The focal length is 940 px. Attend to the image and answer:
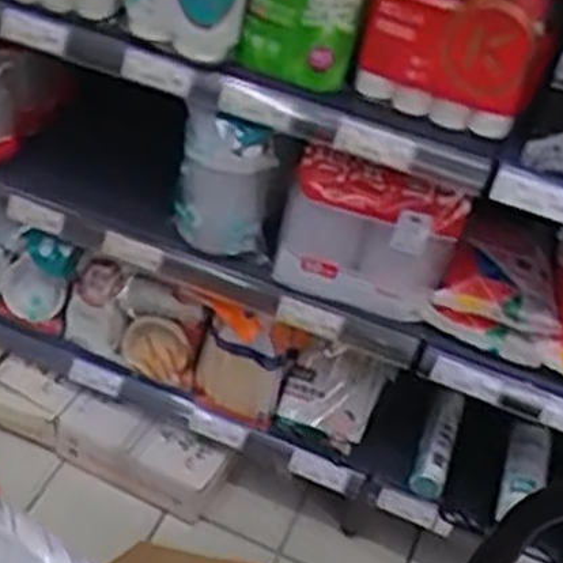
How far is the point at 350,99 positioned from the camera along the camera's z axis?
1.136m

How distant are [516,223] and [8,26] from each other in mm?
711

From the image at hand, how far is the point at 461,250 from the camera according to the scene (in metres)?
1.212

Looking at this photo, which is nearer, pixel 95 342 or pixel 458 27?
pixel 458 27

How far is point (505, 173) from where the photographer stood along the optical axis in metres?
1.062

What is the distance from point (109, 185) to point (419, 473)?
64.9 cm

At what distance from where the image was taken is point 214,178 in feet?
4.045

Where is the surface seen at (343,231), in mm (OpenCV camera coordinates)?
(79, -63, 1233)

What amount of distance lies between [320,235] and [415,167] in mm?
182

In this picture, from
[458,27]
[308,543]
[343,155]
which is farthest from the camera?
[308,543]

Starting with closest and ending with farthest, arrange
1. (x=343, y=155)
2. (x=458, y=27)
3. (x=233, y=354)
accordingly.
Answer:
1. (x=458, y=27)
2. (x=343, y=155)
3. (x=233, y=354)

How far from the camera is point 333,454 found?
146.0 cm

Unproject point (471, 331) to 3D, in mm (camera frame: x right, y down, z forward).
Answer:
(245, 65, 1241)

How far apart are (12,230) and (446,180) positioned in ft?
2.464

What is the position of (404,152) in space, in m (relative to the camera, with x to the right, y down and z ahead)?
(0.139, -0.146, 1.099)

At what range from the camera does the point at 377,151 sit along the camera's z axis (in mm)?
1111

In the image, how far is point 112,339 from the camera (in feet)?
4.969

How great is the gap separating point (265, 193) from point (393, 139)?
9.37 inches

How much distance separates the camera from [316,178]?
3.984 feet

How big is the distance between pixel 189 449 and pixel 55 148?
0.539 metres

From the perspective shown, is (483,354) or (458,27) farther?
(483,354)

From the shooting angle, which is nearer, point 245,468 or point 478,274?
point 478,274

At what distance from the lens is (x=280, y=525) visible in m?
1.580
